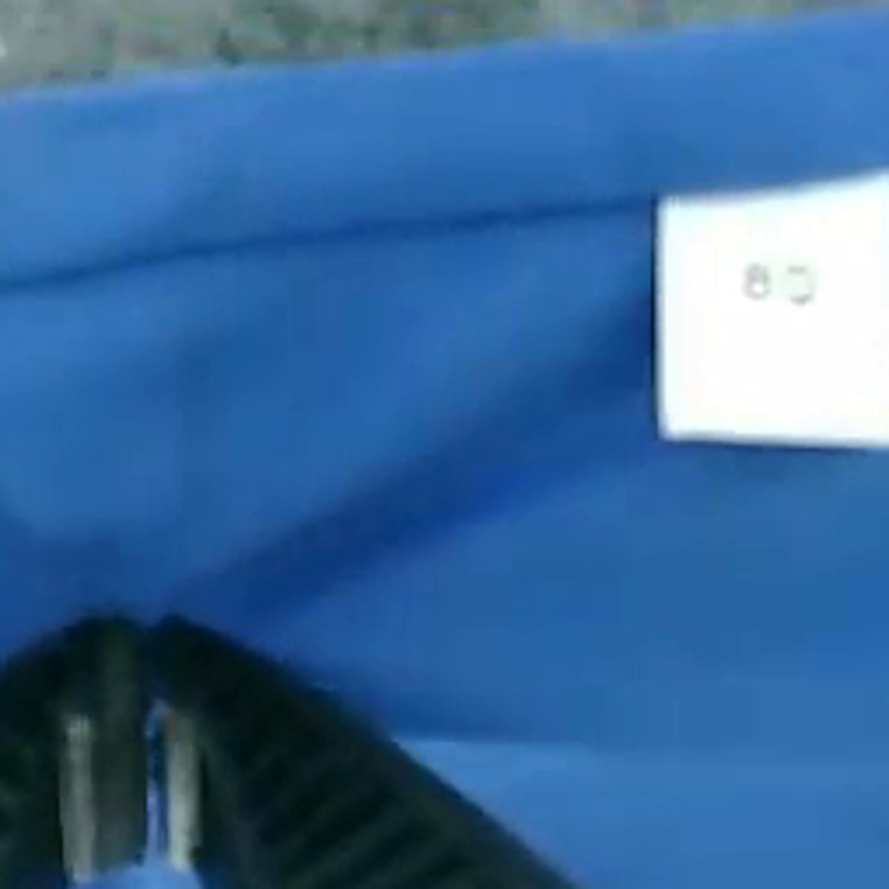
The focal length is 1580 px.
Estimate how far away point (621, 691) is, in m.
0.112
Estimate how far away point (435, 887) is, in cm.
9.4
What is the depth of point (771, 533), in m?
0.110
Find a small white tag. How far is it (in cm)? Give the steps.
Location: (785, 351)
Edges: (785, 190), (785, 442)
Span in pixels = 442 − 190 = 252 px
True span ≈ 1.7 cm
Depth = focal length × true span / span in pixels = 1580 × 1.7 / 252 = 10.7 cm
